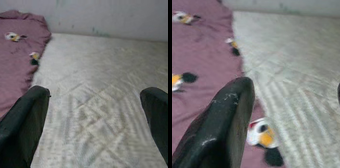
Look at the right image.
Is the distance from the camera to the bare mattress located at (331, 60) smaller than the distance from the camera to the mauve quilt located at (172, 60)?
no
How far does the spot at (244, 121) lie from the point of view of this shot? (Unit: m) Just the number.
0.084
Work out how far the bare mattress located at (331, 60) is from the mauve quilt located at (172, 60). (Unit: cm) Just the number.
65.5
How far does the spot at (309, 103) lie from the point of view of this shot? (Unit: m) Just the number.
0.627
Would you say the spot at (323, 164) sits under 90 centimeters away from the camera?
yes
